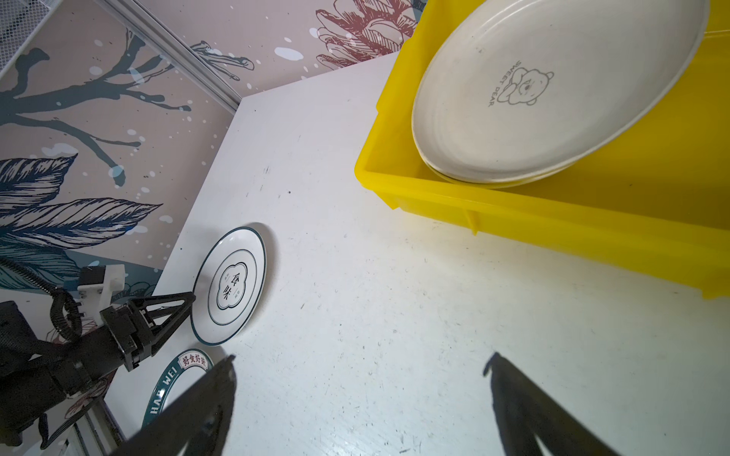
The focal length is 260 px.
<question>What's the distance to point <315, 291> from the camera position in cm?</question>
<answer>34.7 centimeters</answer>
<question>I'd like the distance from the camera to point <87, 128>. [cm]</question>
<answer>51.2 centimeters</answer>
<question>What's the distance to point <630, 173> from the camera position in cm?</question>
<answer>21.9 centimeters</answer>
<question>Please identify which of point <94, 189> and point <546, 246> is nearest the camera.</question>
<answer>point <546, 246></answer>
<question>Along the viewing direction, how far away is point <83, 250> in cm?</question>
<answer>52.3 centimeters</answer>
